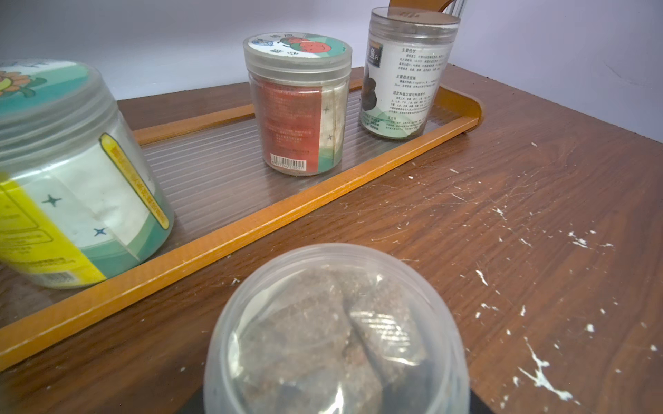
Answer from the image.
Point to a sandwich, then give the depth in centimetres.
I don't see the sandwich anywhere in the frame.

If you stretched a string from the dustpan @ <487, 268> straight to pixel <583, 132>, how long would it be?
I don't see the dustpan anywhere in the frame.

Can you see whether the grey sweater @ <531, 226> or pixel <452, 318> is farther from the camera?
I don't see any grey sweater in this image.

